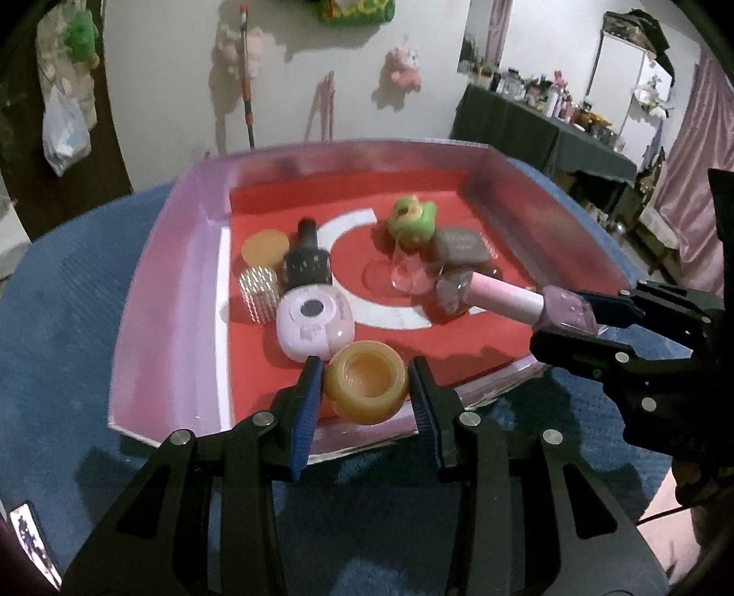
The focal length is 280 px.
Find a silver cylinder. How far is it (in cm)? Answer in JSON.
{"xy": [259, 296], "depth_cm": 16.5}
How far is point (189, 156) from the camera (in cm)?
108.0
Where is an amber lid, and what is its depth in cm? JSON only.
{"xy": [265, 248], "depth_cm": 20.4}
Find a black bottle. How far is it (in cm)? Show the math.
Pixel: (308, 262)
Edge pixels: (284, 256), (328, 252)
Span in pixels = sqrt((328 - 284)^2 + (256 - 252)^2) = 44 px
True span ≈ 3.2 cm
Depth = focal length * true span / span in pixels = 280 * 3.2 / 44 = 20.4 cm
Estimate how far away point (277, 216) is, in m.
0.252
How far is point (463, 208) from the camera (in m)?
0.285
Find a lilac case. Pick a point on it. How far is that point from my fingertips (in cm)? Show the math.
Where the fingertips would meet: at (363, 366), depth ≈ 13.1 cm
Lilac case: at (314, 326), depth ≈ 15.3 cm
Ahead = object depth - fingertip depth = 15.3 - 13.1 = 2.2 cm
Right of the fingertips ≈ -2.7 cm
Down from the fingertips ≈ -1.7 cm
Total distance = sqrt(ahead^2 + right^2 + down^2) = sqrt(2.2^2 + (-2.7)^2 + (-1.7)^2) = 3.9 cm
